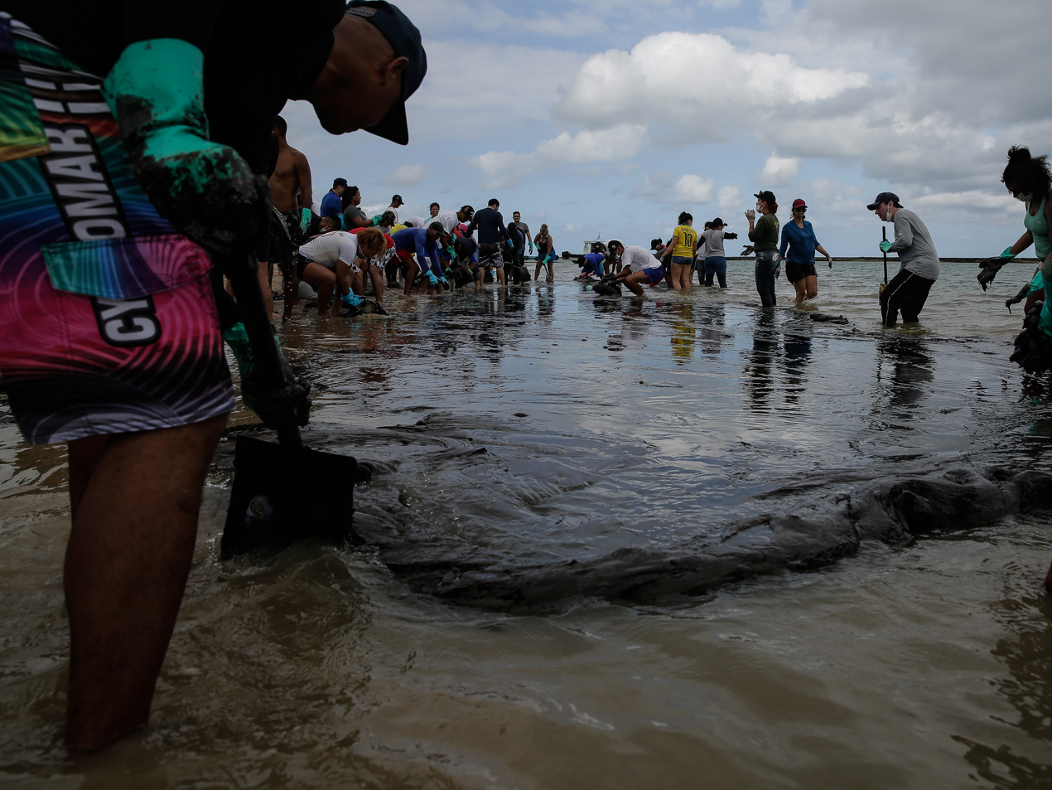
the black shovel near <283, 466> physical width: 0.24 meters.
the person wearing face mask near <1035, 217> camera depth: 5.08 meters.
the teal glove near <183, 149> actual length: 0.32 meters.
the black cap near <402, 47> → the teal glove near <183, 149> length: 0.56 meters.
